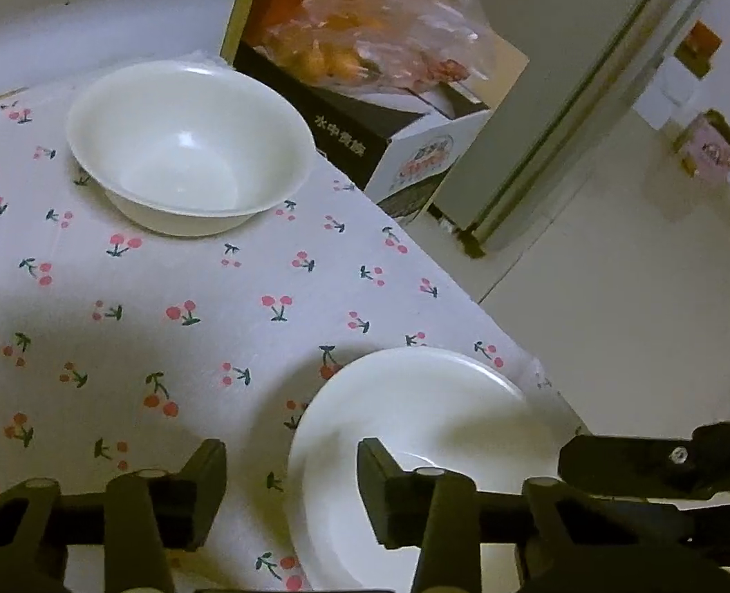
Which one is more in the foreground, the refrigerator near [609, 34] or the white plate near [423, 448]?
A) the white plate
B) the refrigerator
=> A) the white plate
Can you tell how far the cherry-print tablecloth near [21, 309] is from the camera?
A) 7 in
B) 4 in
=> A) 7 in
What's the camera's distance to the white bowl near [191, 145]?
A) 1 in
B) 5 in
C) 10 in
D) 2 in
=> C) 10 in
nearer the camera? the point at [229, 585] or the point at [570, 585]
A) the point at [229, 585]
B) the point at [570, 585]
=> B) the point at [570, 585]
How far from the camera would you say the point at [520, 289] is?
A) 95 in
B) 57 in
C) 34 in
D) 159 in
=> C) 34 in
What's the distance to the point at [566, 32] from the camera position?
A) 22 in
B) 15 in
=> A) 22 in
